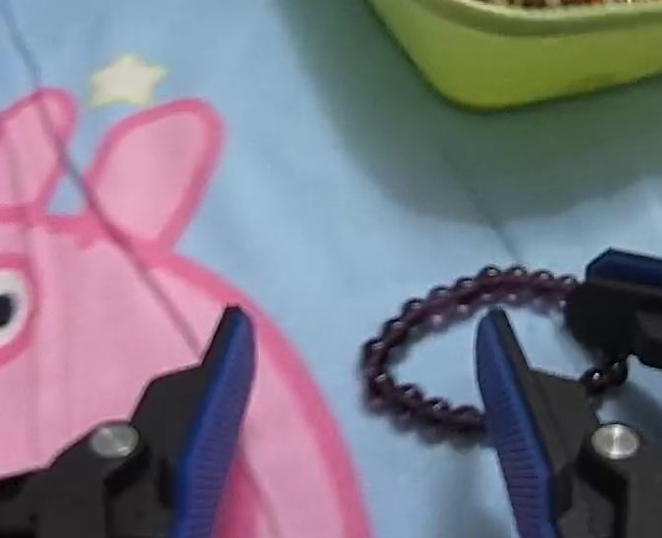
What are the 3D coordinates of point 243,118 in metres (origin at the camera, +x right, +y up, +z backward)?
(-0.028, 0.047, -0.186)

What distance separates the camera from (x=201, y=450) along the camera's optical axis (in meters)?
0.084

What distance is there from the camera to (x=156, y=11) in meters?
0.214

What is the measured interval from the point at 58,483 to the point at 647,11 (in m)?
0.171

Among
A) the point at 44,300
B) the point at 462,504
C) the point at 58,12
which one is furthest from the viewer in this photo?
the point at 58,12

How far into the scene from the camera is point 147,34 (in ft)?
0.678

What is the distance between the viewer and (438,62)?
17.2cm

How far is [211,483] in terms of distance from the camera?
0.087 metres

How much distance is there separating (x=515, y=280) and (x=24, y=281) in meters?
0.134

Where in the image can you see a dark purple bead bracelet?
(420, 349)

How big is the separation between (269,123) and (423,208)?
0.184 feet

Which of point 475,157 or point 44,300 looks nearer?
point 44,300

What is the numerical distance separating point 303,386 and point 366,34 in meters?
0.132

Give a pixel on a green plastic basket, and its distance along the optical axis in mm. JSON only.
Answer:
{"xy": [561, 54], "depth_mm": 157}

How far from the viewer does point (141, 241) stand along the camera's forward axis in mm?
162

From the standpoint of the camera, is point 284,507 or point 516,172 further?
point 516,172

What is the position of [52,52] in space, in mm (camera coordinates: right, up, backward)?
(-107, 79, -202)

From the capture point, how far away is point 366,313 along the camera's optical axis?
0.153 metres

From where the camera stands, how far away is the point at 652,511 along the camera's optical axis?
0.064 m
